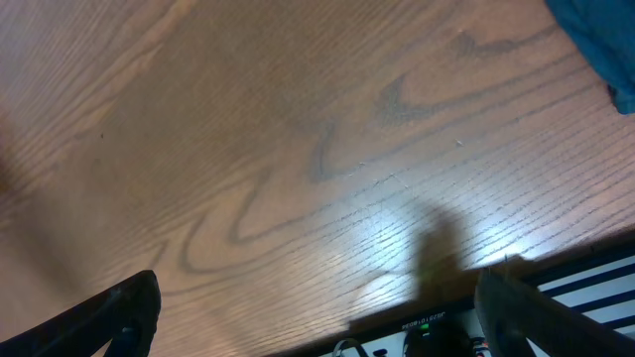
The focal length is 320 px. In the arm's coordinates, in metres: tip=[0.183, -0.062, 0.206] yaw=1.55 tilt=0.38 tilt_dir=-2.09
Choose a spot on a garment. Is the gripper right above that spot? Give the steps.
Garment: pixel (596, 21)
Where the gripper would land: (395, 159)
Gap right in the image ≈ 0.128 m
Gap up in the image ≈ 0.107 m
Image right, in the arm's axes = (cos(yaw), sin(yaw)) = (cos(1.55), sin(1.55)) = (0.021, 1.000)
Image up, in the arm's axes = (-sin(yaw), cos(yaw)) = (-1.000, 0.021)
Move = gap right × image right + gap up × image up = 0.128 × (0.021, 1.000) + 0.107 × (-1.000, 0.021) = (-0.104, 0.130) m
New position = tip + move = (0.183, -0.062) + (-0.104, 0.130) = (0.079, 0.068) m
Distance to move = √((-0.104)² + 0.130²) = 0.166 m
Lined up (within 0.02 m)? 0.166 ≥ 0.02, so no
